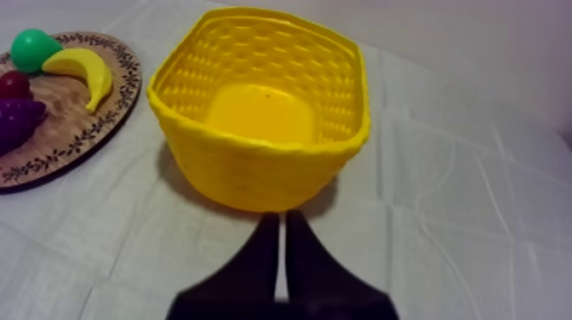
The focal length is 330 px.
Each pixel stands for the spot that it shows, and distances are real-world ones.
Point (269, 88) from point (77, 98), distance?

24.8 cm

Along the viewing direction, how far away is point (468, 151)?

45.7 cm

Which one's further back, point (269, 88) or point (413, 229)?

point (269, 88)

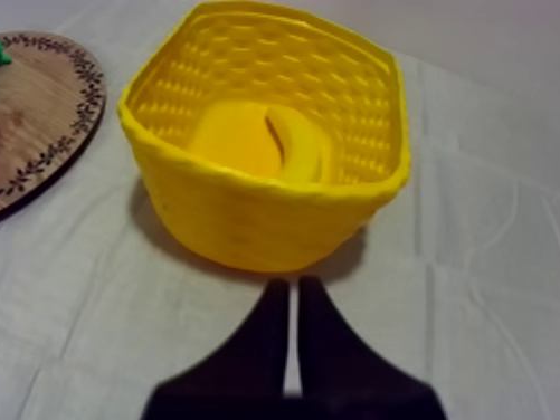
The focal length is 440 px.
Point (59, 181) from point (181, 125), distance?

11.2 cm

Along the viewing direction, how far away is point (362, 95)?

37.7 cm

Which one's further back, point (59, 181) or point (159, 174)?

point (59, 181)

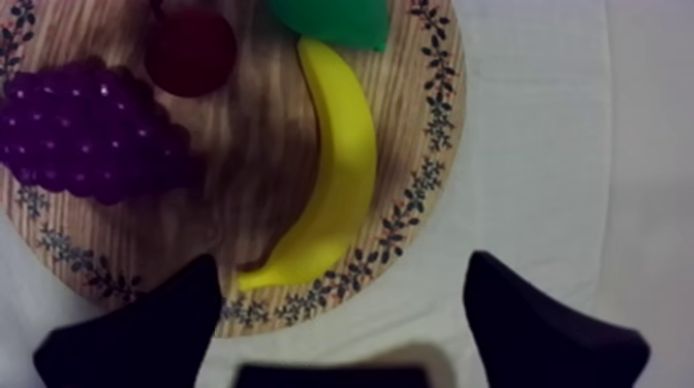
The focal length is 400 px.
Point (571, 169) from point (676, 133), distance?

12.9 cm

Along the viewing direction, how far away is point (639, 115)?

33.7 cm

Which one's further back, point (676, 133) or point (252, 46)?

point (676, 133)

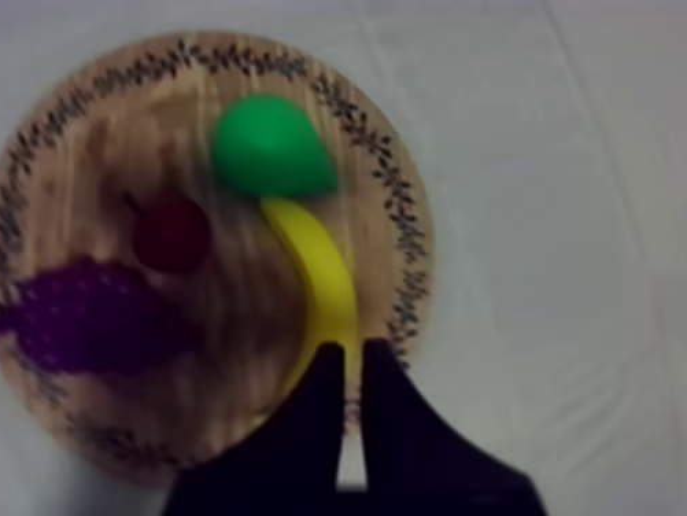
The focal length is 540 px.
Point (87, 265) from point (451, 280), distance?

24.8 cm

Along the viewing direction, how far away is point (87, 265)?

27.8 cm

Which one's further back, point (366, 284) or point (517, 111)?

point (517, 111)

